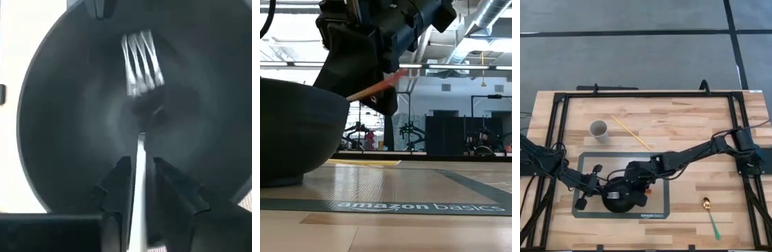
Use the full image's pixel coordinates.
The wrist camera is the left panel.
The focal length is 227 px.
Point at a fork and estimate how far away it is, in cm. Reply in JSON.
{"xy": [140, 66], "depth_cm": 17.4}
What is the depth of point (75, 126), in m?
0.18
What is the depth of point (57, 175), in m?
0.15
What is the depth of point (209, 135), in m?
0.15
